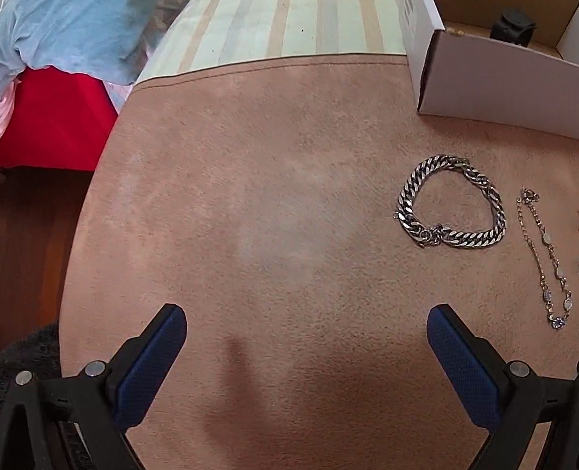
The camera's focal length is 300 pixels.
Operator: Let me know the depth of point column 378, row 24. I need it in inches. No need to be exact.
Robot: It's roughly 8 in from the lens.
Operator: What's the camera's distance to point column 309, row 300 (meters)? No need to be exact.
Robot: Roughly 0.15 m.
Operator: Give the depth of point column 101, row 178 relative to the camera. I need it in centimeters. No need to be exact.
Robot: Maybe 20 cm.
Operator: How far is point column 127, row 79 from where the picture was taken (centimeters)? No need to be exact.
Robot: About 29 cm from the camera.
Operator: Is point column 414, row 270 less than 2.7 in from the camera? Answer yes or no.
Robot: No.
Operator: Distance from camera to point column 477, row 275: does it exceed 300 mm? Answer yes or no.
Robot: No.
